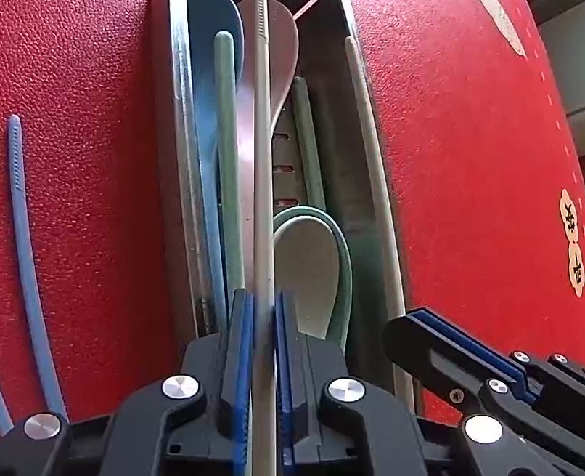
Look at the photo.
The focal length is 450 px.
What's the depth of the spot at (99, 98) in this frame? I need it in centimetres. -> 16.1
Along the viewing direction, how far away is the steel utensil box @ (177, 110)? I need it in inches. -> 5.4
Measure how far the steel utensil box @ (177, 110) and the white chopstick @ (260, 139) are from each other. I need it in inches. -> 1.2
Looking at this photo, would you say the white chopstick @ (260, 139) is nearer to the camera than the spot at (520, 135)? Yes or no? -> Yes
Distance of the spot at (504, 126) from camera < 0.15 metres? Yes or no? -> No
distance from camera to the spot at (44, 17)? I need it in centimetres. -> 15.0
